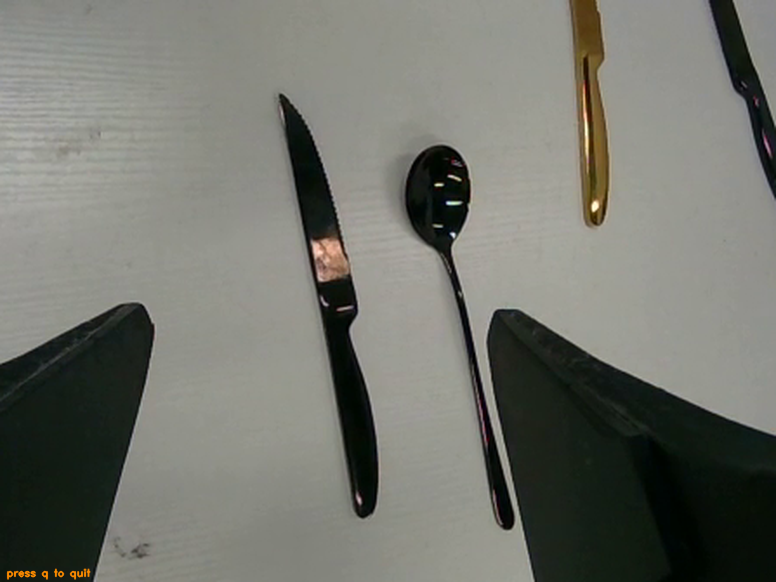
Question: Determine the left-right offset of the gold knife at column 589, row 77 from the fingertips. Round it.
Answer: 6 inches right

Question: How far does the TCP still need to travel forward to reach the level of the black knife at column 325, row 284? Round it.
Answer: about 5 inches

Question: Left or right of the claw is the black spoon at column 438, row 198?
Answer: right

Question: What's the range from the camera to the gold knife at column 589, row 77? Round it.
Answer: about 16 inches

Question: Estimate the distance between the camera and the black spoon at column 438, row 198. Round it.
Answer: about 14 inches

